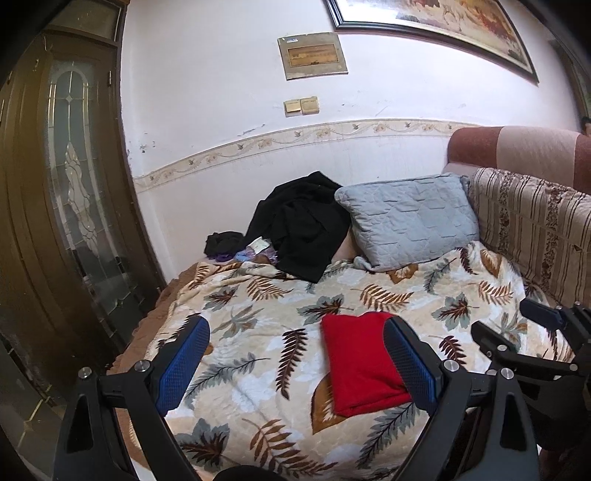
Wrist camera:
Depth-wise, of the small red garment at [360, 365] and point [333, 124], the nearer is the small red garment at [360, 365].
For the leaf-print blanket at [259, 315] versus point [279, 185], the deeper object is point [279, 185].
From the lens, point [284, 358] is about 49.1 centimetres away.
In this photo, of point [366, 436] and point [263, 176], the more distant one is point [263, 176].
